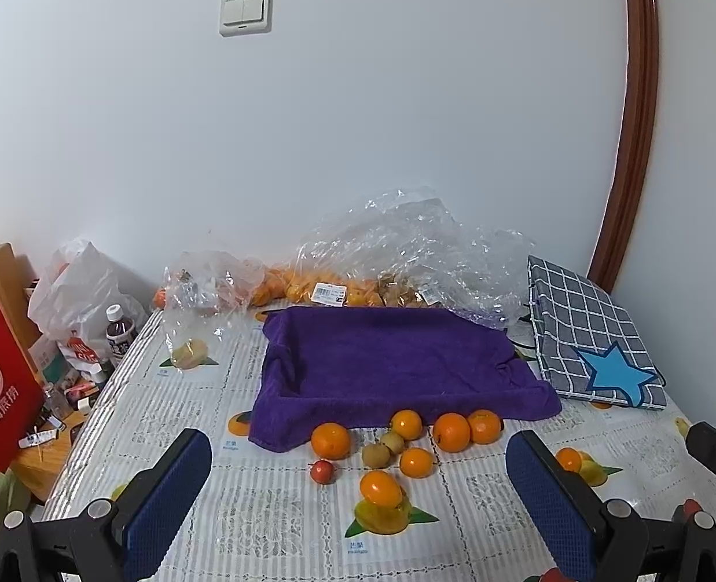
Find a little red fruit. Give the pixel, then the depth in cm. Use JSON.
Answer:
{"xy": [322, 471], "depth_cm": 30.6}

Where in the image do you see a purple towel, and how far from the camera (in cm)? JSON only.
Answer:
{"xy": [395, 363], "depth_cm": 48.7}

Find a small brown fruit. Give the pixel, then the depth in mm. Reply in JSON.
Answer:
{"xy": [375, 453], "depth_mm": 326}

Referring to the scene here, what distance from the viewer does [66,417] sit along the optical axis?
53.3cm

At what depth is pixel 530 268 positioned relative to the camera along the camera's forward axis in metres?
0.654

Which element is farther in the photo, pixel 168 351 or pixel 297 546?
pixel 168 351

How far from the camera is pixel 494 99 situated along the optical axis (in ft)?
1.897

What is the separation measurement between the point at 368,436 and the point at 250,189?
0.487 m

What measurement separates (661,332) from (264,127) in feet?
2.902

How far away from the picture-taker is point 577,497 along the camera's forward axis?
63 millimetres

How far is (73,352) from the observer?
572 millimetres

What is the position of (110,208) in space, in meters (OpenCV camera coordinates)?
(-0.519, -0.189, 0.607)

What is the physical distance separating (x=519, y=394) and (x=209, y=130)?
656mm

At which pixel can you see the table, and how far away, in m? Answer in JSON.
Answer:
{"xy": [276, 520], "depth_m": 0.265}

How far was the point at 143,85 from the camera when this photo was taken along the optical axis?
50.1 cm

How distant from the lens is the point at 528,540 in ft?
0.806

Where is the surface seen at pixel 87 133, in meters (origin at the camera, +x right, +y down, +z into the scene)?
(-0.548, -0.343, 0.520)

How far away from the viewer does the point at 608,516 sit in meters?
0.055

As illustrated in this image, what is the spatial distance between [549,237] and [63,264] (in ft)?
3.472

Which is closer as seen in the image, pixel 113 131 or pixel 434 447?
pixel 434 447

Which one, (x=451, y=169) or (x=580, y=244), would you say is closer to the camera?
(x=451, y=169)
